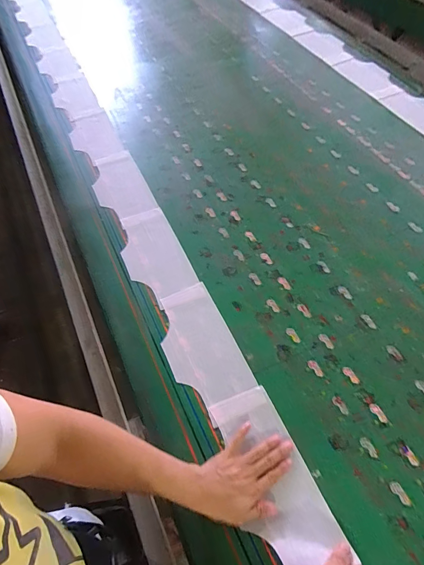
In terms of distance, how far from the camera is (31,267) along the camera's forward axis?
207.1cm

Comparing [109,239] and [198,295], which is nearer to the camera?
[198,295]

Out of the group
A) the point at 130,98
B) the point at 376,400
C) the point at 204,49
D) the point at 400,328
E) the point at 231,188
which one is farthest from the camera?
the point at 204,49

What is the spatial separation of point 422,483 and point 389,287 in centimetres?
37.4

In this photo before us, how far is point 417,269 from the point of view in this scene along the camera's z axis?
77.0 cm

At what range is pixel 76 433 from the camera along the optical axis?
1.257ft

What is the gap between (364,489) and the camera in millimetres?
523

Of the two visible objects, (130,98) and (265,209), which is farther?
(130,98)

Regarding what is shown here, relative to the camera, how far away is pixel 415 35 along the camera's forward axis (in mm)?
1642

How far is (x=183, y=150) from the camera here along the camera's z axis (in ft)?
3.409

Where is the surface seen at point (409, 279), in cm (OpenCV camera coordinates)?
(42.0, -0.2, 75.6)

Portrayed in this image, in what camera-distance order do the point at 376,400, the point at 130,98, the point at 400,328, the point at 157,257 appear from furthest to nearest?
the point at 130,98 → the point at 157,257 → the point at 400,328 → the point at 376,400

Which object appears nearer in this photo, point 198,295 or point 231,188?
point 198,295

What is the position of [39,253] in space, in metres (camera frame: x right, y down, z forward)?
(-1.111, -0.178, 2.159)

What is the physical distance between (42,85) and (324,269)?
130.3 cm

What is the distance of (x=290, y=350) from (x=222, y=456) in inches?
9.43

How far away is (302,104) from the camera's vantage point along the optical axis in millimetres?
1153

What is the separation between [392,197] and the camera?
912mm

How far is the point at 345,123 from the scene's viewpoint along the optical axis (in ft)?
3.591

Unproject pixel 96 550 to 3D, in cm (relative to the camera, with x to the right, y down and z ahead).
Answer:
(-15.0, 34.6, 40.4)

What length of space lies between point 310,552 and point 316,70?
143.9 cm

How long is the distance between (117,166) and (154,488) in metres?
0.863

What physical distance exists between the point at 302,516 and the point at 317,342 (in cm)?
30.1
